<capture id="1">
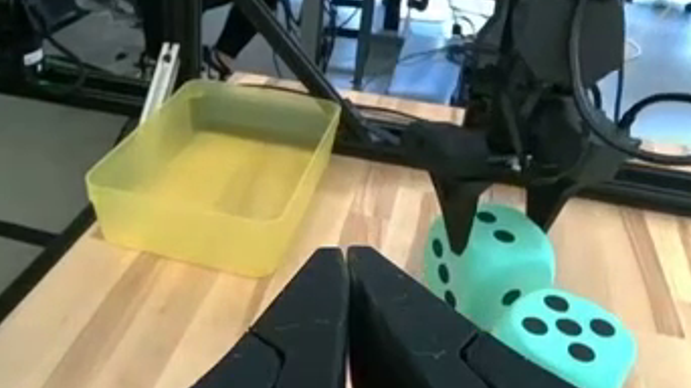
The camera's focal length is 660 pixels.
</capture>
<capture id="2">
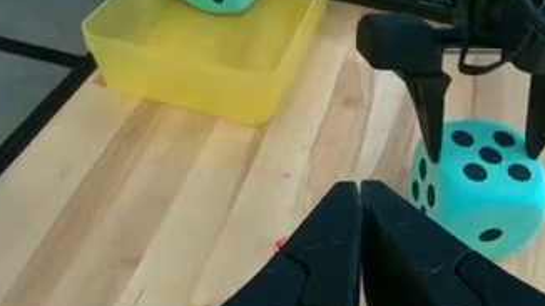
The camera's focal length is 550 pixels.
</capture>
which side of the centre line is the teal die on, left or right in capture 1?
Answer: right
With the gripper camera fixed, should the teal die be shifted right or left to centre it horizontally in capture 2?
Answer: left
